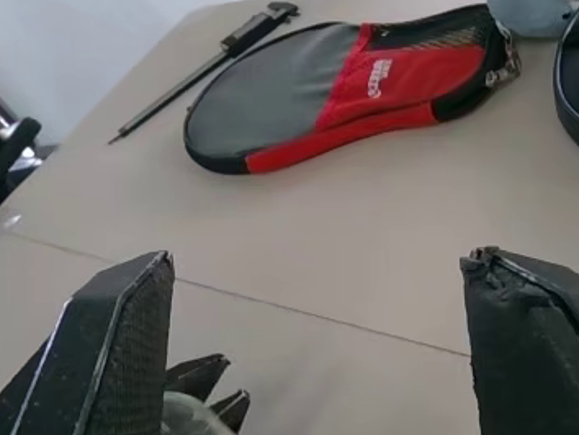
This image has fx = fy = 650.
A string stretched from pixel (380, 89) to pixel (246, 195) would measure 5 inches.
With pixel (480, 358) set to zero depth, pixel (380, 89) sits at 14 inches.
The distance between the camera and pixel (357, 54) comes out to 19 inches.
Along the camera's viewing axis, pixel (373, 77) is 18 inches out.
Pixel (406, 44) sits 18 inches from the camera.
